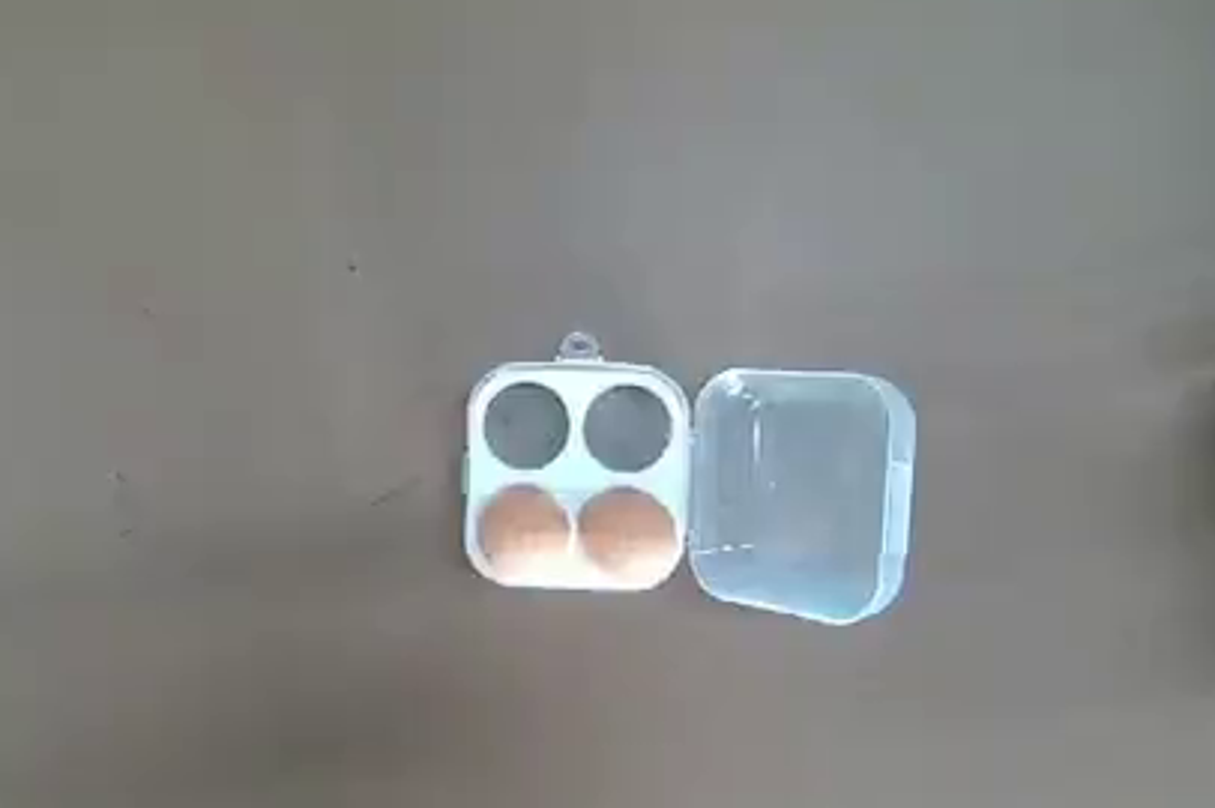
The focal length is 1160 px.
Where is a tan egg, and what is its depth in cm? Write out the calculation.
Position in the image: (626, 531)
Edge pixels: (628, 489), (628, 585)
Size in pixels = 585 − 489 = 96 px
True size ≈ 4.4 cm
Depth = focal length × true size ÷ size in pixels = 1160 × 4.4 ÷ 96 = 53.2 cm
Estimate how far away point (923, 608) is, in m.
0.565
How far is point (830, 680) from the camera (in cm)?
57.3
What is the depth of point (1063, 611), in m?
0.561
